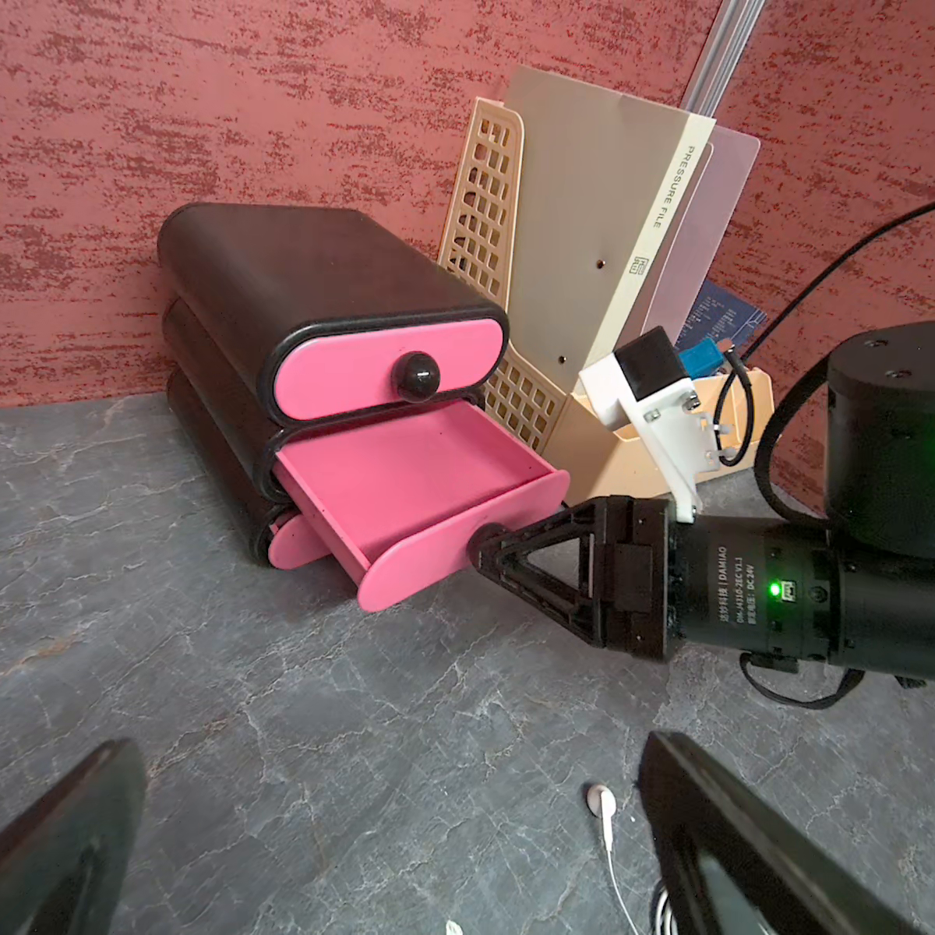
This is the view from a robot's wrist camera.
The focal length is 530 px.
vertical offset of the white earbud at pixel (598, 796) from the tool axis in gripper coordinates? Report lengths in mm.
down: 215 mm
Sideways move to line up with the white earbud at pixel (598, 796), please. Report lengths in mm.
right: 121 mm
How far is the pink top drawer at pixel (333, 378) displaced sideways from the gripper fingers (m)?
left: 0.035 m
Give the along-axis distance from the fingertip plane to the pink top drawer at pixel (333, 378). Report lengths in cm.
23.6 cm
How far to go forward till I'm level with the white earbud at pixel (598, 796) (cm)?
13.0 cm
